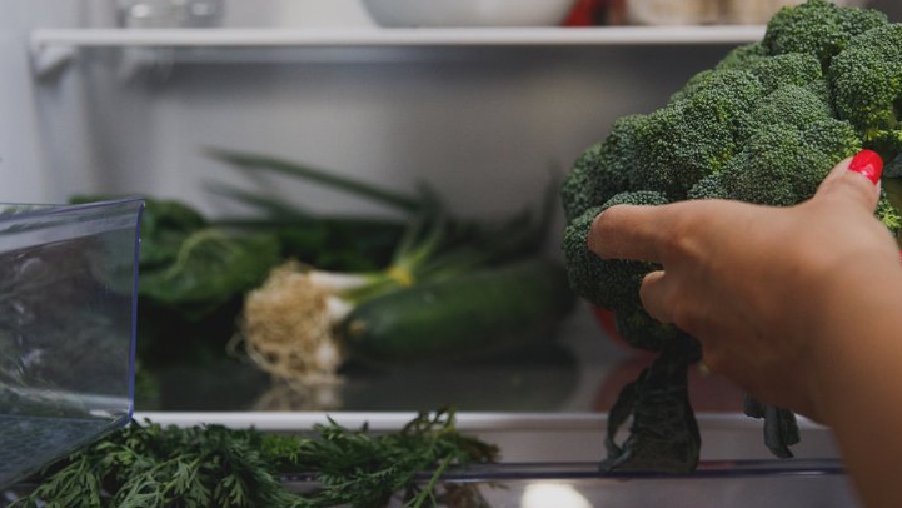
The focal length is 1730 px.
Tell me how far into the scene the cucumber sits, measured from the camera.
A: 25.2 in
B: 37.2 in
B

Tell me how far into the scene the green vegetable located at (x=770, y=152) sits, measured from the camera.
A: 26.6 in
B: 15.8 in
A

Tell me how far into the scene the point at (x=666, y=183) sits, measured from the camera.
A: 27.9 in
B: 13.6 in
A

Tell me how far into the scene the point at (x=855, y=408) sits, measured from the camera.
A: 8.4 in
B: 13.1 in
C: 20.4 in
C

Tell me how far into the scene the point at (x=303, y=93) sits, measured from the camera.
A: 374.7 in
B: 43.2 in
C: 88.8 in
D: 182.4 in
B

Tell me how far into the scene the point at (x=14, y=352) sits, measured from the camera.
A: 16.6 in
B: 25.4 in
B

